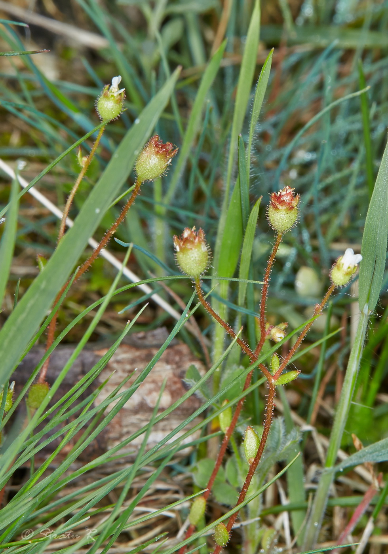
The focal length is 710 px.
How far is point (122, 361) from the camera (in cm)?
9.7
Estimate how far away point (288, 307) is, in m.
0.113
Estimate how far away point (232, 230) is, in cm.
8.7
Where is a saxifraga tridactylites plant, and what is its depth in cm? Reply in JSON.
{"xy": [273, 374], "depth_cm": 8.0}
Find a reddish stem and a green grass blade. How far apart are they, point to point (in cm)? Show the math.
Reddish stem: at (82, 272), depth: about 8.5 cm
Green grass blade: at (195, 118), depth: about 10.1 cm
Difference in the image plane: about 2.6 cm
Depth difference = 10.1 - 8.5 = 1.6 cm
Total distance = sqrt(difference in the image plane^2 + depth difference^2) = sqrt(2.6^2 + 1.6^2) = 3.1 cm
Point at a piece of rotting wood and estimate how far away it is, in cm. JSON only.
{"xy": [138, 400], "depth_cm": 9.5}
